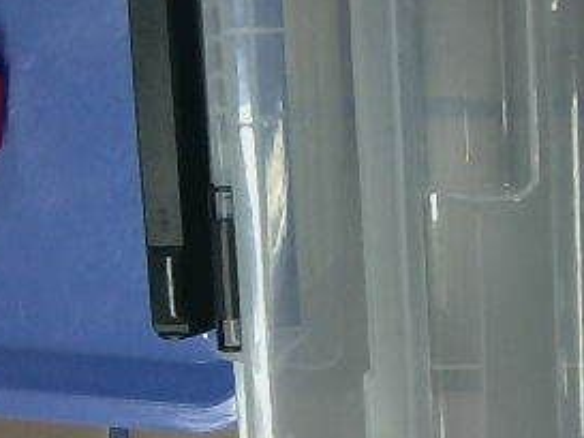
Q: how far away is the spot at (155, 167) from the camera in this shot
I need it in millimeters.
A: 338mm
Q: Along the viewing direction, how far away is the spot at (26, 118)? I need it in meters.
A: 0.502m
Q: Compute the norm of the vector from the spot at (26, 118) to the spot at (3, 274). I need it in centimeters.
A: 7.8cm
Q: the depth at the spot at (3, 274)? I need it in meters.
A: 0.522m
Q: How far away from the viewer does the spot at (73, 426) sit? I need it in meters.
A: 0.520m
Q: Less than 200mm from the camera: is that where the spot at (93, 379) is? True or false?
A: False
